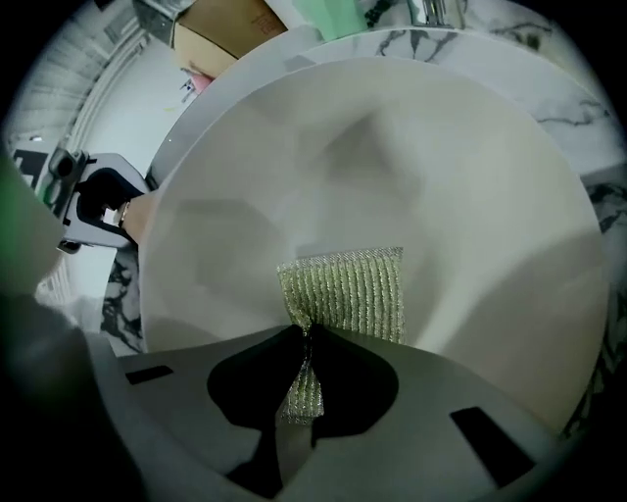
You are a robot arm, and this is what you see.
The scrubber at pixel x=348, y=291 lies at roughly 11.1 cm from the camera.
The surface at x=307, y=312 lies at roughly 11.0 cm from the camera.
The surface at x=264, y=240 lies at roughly 12.8 cm from the camera.
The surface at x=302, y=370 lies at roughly 10.1 cm from the camera.
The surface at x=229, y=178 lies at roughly 11.1 cm from the camera.
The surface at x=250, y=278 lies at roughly 12.3 cm from the camera.
